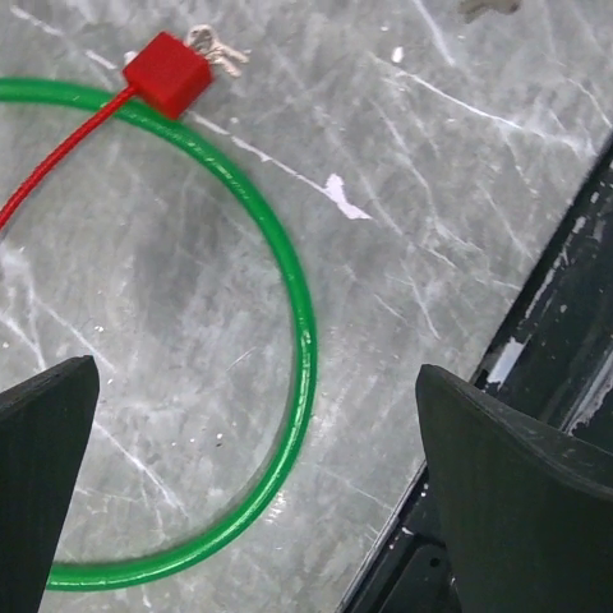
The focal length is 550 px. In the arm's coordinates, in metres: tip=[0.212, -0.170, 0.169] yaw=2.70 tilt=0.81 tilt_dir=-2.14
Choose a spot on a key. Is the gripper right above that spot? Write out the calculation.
Key: pixel (222, 56)
Going straight down, the gripper lands at: (231, 316)
Gap right in the picture ≈ -0.005 m
Gap up in the picture ≈ 0.138 m
Picture right, in the arm's axes = (cos(yaw), sin(yaw)) = (cos(2.70), sin(2.70)) = (-0.904, 0.427)
Picture up, in the arm's axes = (-sin(yaw), cos(yaw)) = (-0.427, -0.904)
Move = gap right * picture right + gap up * picture up = -0.005 * (-0.904, 0.427) + 0.138 * (-0.427, -0.904) = (-0.054, -0.127) m
Goal = tip + move = (0.212, -0.170) + (-0.054, -0.127) = (0.158, -0.297) m
Length of the move = sqrt((-0.054)^2 + (-0.127)^2) = 0.138 m
Lined up (within 0.02 m)? 0.138 >= 0.02, so no
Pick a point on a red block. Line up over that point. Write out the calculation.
Red block: pixel (166, 73)
Going straight down, the gripper lands at: (231, 316)
Gap right in the picture ≈ -0.032 m
Gap up in the picture ≈ 0.120 m
Picture right, in the arm's axes = (cos(yaw), sin(yaw)) = (cos(2.70), sin(2.70)) = (-0.904, 0.427)
Picture up, in the arm's axes = (-sin(yaw), cos(yaw)) = (-0.427, -0.904)
Move = gap right * picture right + gap up * picture up = -0.032 * (-0.904, 0.427) + 0.120 * (-0.427, -0.904) = (-0.022, -0.122) m
Goal = tip + move = (0.212, -0.170) + (-0.022, -0.122) = (0.190, -0.292) m
Length of the move = sqrt((-0.022)^2 + (-0.122)^2) = 0.124 m
Already lined up (within 0.02 m)? 0.124 >= 0.02, so no
